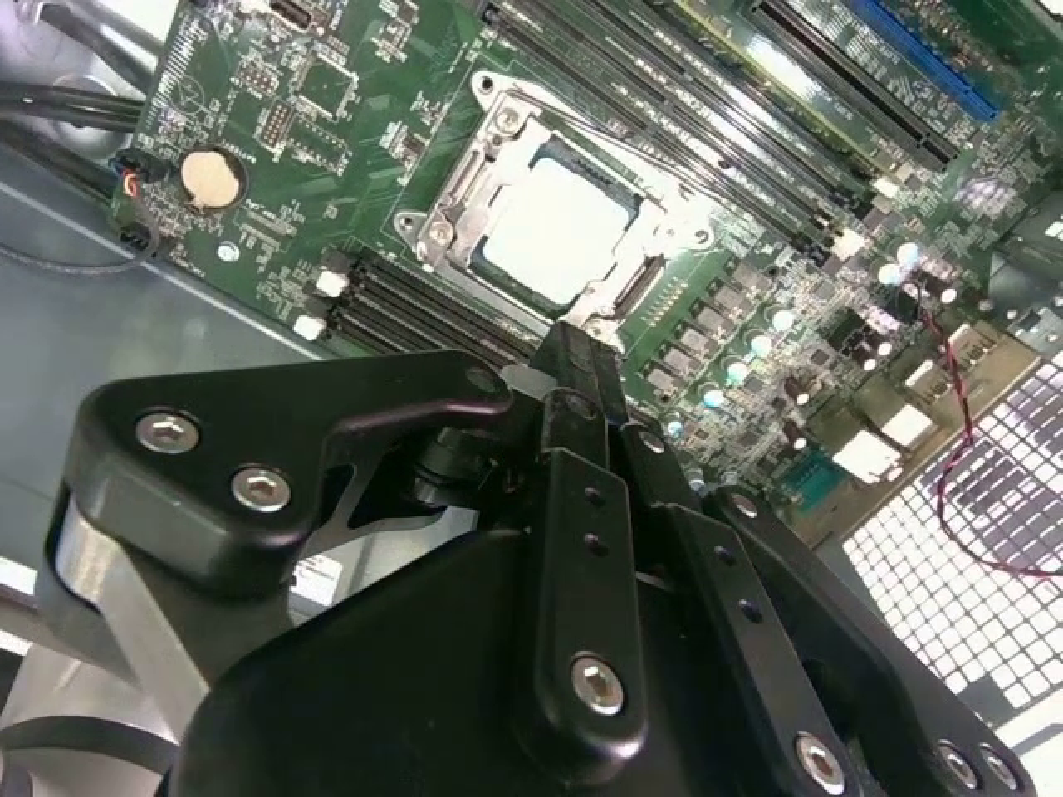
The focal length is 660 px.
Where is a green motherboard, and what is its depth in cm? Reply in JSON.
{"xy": [743, 190], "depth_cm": 23.9}
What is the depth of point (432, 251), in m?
0.25
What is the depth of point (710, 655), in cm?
7.8
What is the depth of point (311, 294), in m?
0.26
